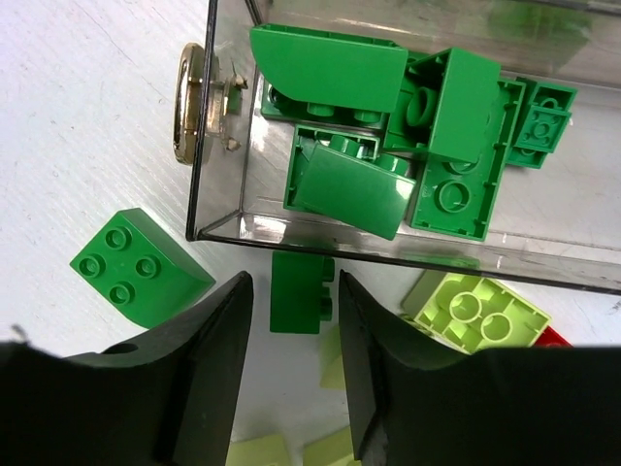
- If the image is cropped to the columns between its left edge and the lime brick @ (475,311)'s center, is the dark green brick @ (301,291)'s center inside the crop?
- Yes
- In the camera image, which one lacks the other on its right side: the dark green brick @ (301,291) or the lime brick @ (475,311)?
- The lime brick
